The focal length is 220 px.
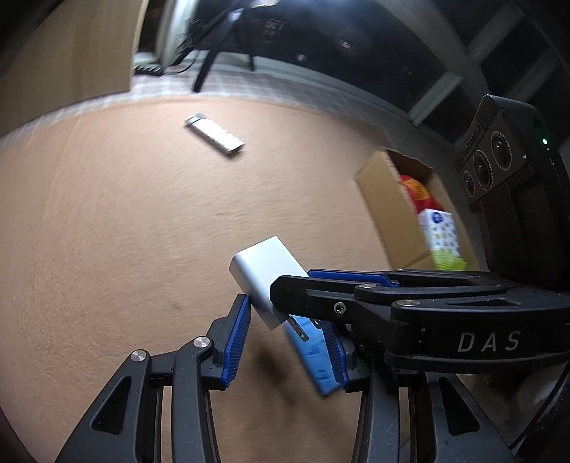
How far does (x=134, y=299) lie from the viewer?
13.2 cm

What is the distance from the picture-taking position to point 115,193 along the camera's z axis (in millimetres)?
155

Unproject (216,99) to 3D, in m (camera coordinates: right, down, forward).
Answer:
(-0.105, -0.217, 0.267)

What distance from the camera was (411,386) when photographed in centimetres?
5.5

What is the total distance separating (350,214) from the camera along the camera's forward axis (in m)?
0.262

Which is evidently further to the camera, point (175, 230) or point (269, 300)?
point (175, 230)

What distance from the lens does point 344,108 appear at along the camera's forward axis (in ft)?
1.443

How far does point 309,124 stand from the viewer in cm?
32.5

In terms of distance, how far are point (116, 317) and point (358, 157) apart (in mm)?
386

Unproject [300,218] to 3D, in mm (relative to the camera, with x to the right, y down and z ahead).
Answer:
(16, -25, 227)

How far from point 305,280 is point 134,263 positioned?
0.136 m

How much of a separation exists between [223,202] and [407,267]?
8.47 inches

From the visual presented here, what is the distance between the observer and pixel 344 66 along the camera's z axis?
45.9 centimetres

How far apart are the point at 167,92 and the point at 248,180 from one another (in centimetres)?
22.1

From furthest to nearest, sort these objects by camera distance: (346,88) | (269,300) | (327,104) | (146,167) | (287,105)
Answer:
(346,88), (327,104), (287,105), (146,167), (269,300)

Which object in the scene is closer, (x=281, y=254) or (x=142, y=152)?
(x=281, y=254)

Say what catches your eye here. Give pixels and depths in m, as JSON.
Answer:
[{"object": "red-orange packet", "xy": [416, 192], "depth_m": 0.268}, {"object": "black stand leg", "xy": [205, 71], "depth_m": 0.247}, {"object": "light blue block", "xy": [314, 360], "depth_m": 0.162}, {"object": "open cardboard box", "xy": [385, 206], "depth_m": 0.255}, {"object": "white plug-in charger", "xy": [263, 270], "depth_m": 0.120}, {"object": "flat silver stick", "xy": [215, 135], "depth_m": 0.222}]

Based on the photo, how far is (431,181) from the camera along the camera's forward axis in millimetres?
329
